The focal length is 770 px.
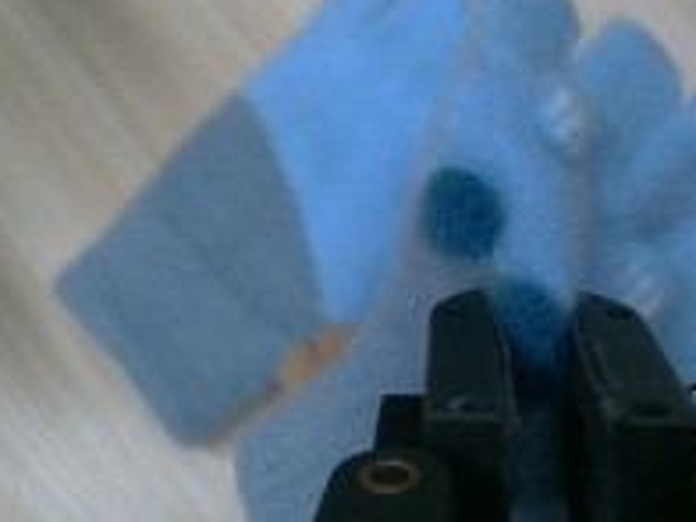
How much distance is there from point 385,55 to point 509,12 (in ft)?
0.352

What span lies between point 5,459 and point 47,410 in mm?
15

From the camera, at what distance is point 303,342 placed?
7.08 inches

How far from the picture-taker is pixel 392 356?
9.6cm

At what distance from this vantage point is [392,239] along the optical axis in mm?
186

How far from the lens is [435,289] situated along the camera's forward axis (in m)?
0.093

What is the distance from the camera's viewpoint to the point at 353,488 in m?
0.065

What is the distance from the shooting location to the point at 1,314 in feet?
0.684

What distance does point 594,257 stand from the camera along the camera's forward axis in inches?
3.90

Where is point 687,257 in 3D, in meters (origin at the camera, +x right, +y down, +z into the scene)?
(0.050, -0.001, 0.109)

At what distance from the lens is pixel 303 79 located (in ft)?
0.672

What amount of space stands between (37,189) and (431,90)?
0.108m

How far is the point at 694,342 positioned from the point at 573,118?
0.042 metres

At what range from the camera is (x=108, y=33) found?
23.0cm

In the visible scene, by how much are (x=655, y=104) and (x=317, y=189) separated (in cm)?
9.9

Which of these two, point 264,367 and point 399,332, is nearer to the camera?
point 399,332

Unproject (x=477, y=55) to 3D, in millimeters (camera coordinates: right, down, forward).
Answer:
(17, -27, 101)

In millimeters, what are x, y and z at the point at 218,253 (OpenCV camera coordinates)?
(-30, -1, 188)

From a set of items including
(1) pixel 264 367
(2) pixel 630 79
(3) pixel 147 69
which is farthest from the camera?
(3) pixel 147 69

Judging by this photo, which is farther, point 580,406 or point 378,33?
point 378,33

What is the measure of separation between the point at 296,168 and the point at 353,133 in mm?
17

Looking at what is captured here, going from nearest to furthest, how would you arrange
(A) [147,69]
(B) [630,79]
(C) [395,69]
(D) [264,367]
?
(B) [630,79] → (D) [264,367] → (C) [395,69] → (A) [147,69]
